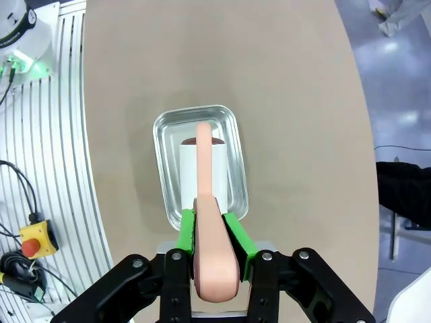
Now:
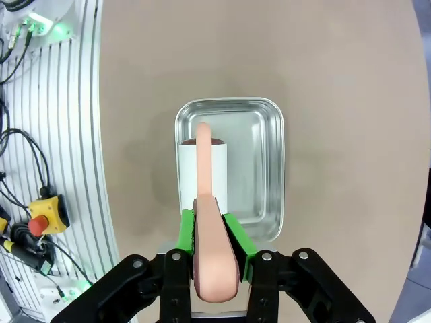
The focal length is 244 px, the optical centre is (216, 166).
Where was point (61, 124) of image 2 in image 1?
[45, 154]
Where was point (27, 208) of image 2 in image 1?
[16, 236]
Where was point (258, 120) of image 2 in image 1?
[217, 126]
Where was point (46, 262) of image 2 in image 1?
[38, 288]
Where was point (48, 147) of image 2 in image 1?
[34, 176]
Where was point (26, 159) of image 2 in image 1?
[13, 189]
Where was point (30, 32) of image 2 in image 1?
[13, 69]
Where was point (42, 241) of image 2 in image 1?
[33, 268]
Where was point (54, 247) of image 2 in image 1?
[45, 273]
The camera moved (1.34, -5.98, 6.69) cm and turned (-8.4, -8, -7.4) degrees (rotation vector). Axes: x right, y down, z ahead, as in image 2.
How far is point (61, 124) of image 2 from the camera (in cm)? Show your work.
In image 1: (45, 154)
Lens distortion: too large to triangulate
Estimated depth ~ 46.1 cm
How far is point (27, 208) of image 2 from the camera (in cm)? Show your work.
In image 1: (16, 236)
Lens distortion: too large to triangulate
Estimated depth ~ 48.8 cm
